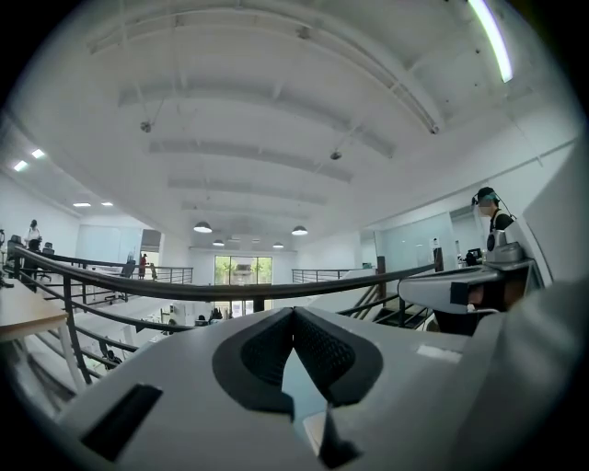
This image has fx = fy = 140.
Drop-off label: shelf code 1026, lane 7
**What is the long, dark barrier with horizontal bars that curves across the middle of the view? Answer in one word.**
Railing

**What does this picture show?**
It is a wide-angle view over a gripper's dark jaws in a bright, white-walled building with an upper level, an arched ceiling and a few people around.

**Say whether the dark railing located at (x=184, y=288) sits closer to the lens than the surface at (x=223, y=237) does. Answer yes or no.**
yes

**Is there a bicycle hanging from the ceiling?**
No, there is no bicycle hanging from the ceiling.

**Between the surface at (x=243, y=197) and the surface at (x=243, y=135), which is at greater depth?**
The surface at (x=243, y=197) is further.

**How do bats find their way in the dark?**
Many bats make high-pitched sounds and listen for the echoes.

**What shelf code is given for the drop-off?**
Shelf code 1026

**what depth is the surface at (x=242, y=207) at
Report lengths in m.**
Approximately 5.18 meters.

